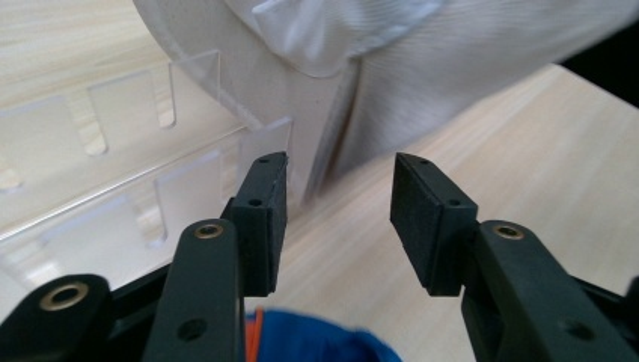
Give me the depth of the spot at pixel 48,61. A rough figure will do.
Its depth is about 10 inches.
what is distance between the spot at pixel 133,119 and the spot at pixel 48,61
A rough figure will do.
approx 6 inches
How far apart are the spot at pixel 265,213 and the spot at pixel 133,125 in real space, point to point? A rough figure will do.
My estimate is 5 inches.
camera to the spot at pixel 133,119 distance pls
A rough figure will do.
Somewhere near 7 inches.
